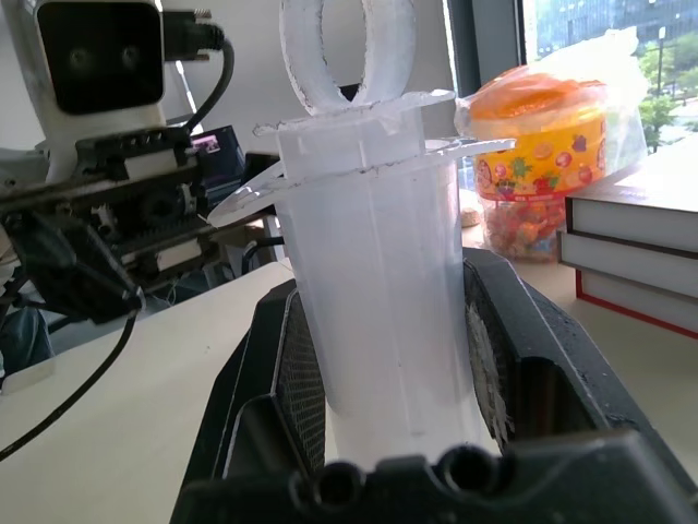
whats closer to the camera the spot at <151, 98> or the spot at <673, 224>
spot at <151, 98>
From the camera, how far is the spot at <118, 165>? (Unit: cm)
14.7
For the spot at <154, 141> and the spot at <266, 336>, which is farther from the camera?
spot at <154, 141>
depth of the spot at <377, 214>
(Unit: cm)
7.3
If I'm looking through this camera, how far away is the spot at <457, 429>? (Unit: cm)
8.9
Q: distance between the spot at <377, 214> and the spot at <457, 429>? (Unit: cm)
4.9
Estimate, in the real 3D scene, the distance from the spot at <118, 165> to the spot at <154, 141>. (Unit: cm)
1.5
